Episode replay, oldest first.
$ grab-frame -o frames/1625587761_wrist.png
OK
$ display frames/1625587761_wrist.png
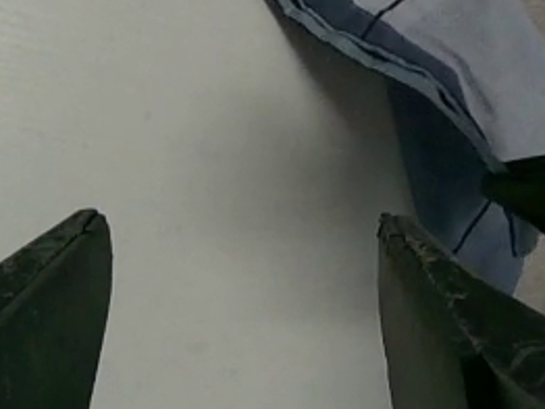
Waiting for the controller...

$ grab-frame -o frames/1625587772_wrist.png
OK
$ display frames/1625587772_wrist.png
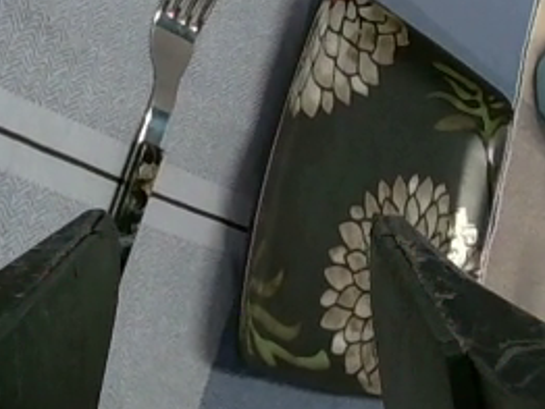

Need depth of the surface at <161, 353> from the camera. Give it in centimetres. 36.6
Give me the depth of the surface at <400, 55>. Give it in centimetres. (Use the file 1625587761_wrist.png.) 39.4
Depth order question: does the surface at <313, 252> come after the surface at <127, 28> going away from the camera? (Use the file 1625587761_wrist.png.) Yes.
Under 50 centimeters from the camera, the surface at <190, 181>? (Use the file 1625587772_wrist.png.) Yes.
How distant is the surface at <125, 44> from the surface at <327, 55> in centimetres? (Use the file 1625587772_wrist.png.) 11.5
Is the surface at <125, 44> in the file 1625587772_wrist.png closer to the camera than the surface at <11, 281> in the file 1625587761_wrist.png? No.
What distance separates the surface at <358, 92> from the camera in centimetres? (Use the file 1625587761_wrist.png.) 41.7
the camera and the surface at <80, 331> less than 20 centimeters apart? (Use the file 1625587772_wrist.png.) Yes.
